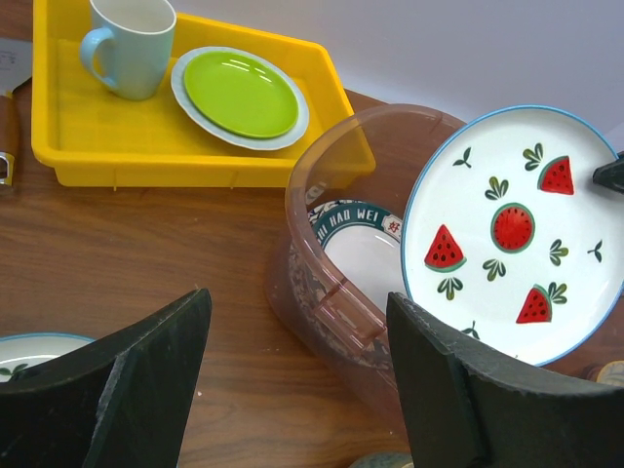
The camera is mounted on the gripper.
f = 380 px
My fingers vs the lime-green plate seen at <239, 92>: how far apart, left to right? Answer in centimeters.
That's 9 cm to the left.
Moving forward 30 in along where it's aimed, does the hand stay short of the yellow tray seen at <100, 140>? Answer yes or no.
No.
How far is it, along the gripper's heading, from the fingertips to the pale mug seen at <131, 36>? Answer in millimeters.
323 mm more.
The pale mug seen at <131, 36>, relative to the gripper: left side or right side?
The answer is left.
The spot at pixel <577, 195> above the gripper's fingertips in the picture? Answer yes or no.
Yes.
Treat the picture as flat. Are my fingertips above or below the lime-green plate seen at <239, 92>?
In the picture, the fingertips are below the lime-green plate seen at <239, 92>.
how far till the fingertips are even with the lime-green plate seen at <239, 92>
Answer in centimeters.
The lime-green plate seen at <239, 92> is 39 cm ahead.
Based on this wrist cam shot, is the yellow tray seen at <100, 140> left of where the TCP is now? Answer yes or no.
Yes.
